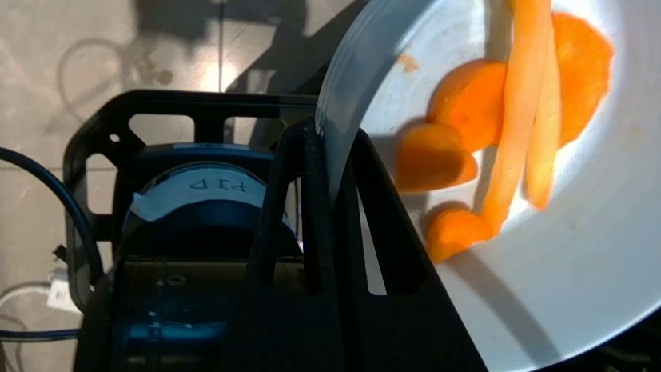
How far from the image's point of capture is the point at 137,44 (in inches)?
27.31

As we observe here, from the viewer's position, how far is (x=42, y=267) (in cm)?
78.0

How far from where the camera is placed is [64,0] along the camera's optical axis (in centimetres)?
64.9

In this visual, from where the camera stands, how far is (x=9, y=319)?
2.603ft

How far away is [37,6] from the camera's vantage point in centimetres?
64.4

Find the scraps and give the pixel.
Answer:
[510,99]

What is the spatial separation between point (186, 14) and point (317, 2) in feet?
0.608

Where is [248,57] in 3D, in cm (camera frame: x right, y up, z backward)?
(-12.0, 18.5, -73.7)

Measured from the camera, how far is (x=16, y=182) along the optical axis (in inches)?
28.56

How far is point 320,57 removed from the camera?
2.502ft

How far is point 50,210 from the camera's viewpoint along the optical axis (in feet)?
2.470

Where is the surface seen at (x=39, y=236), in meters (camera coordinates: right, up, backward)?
(-0.448, -0.078, -0.760)
